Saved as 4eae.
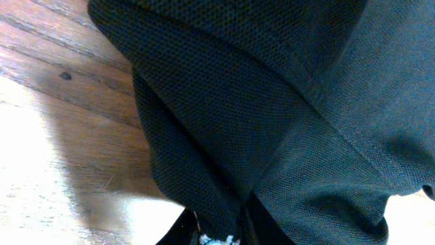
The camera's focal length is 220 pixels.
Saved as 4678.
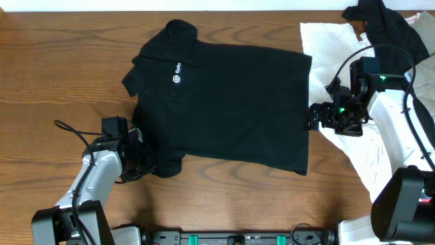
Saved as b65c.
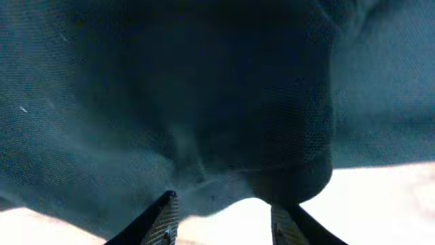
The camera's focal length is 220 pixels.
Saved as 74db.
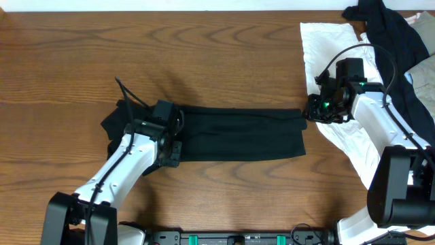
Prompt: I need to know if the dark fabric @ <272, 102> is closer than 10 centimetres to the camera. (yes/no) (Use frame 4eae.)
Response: yes

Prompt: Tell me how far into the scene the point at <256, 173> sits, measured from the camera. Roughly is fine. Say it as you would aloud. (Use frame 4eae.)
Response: nine centimetres

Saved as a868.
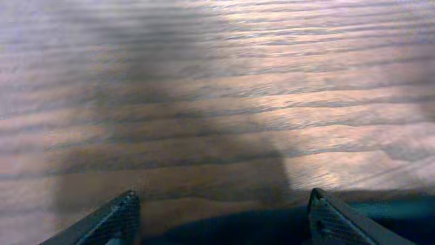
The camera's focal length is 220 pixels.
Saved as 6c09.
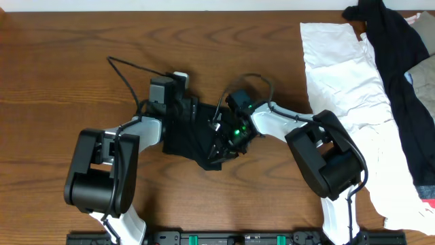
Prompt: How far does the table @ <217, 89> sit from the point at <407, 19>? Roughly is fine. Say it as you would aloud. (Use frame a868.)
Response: fifteen centimetres

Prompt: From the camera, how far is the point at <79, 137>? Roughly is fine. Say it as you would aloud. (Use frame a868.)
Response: ten centimetres

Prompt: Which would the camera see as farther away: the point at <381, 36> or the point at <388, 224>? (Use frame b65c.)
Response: the point at <388, 224>

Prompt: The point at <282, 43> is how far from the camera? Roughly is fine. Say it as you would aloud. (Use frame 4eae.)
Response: seven centimetres

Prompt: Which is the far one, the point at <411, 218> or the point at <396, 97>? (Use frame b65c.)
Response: the point at <411, 218>

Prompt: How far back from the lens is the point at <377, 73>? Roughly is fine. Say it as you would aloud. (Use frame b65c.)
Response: nine centimetres

